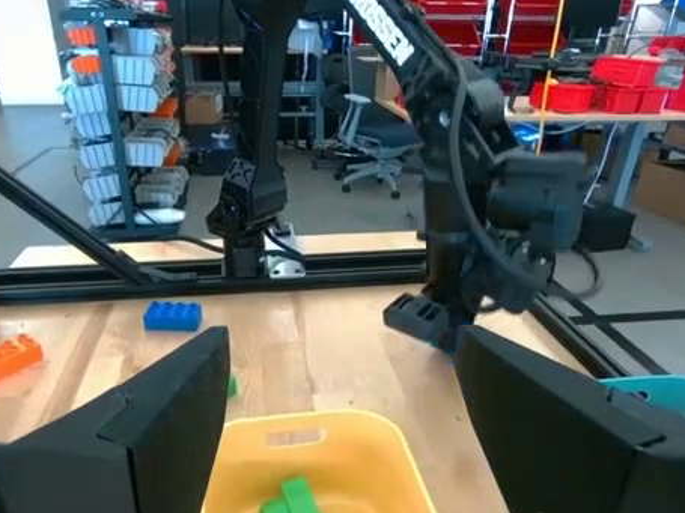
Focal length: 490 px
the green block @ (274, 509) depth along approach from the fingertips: 7 in
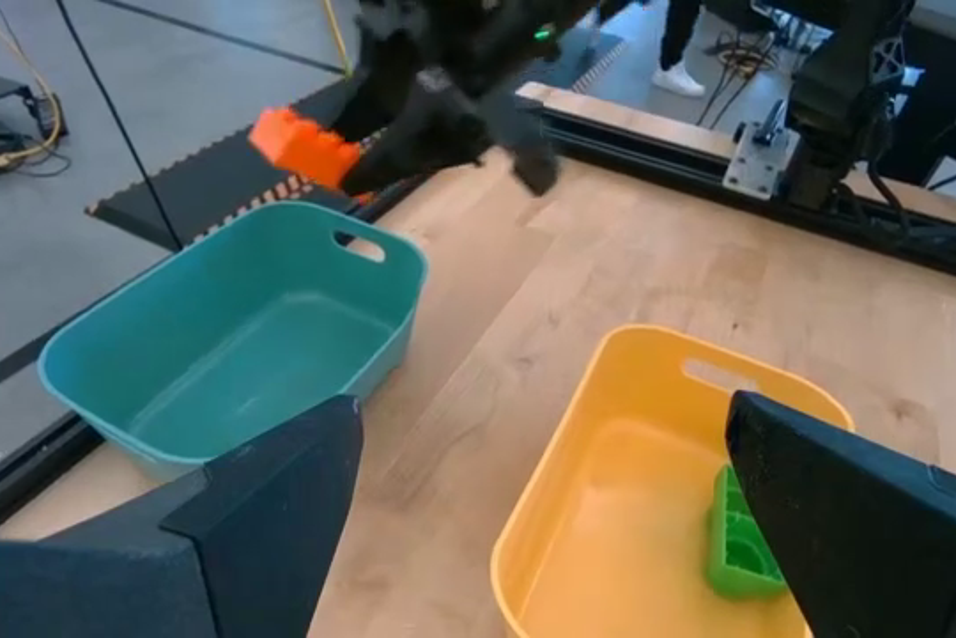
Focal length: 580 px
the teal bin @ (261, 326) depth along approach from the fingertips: 12 in
